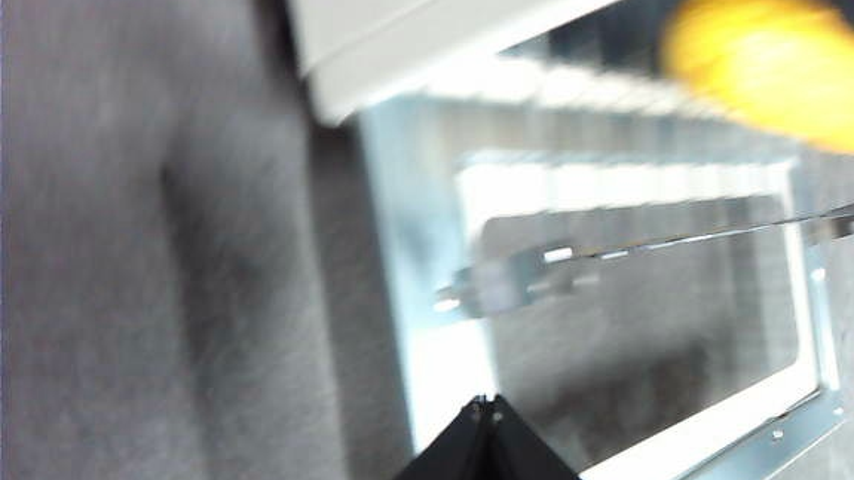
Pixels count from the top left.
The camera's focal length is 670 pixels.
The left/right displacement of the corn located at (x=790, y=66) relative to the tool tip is 4.2 inches to the right.
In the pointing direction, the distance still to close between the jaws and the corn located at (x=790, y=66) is 5.9 inches.
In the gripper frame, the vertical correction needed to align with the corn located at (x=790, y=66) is 2.3 inches up.
